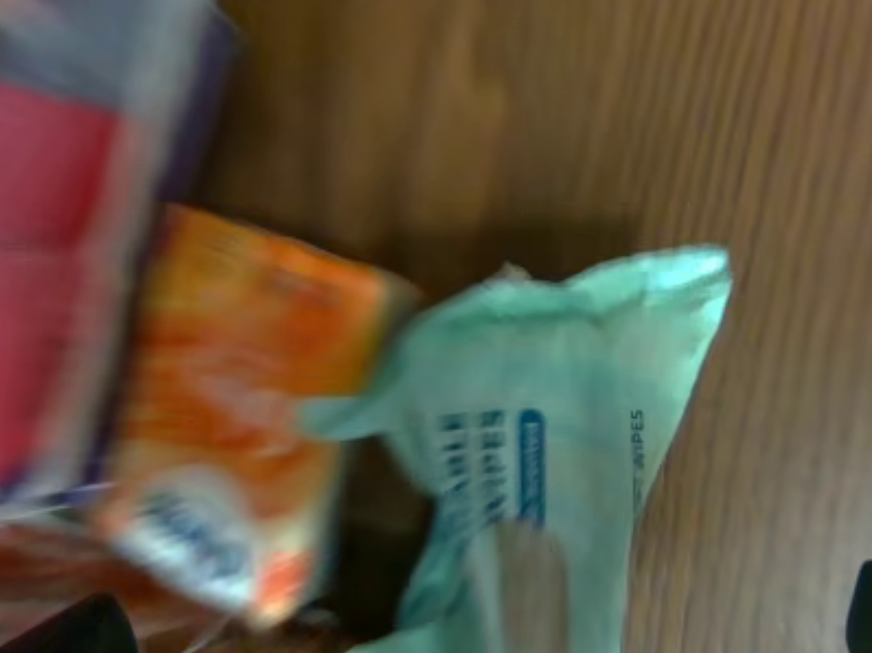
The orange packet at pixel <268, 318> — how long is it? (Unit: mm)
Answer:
about 77 mm
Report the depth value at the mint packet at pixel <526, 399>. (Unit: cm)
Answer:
about 13.3 cm
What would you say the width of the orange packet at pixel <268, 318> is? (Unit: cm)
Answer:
about 4.8 cm
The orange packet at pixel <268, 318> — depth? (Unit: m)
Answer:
about 0.143 m
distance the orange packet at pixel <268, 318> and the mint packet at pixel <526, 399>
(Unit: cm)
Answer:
about 5.5 cm
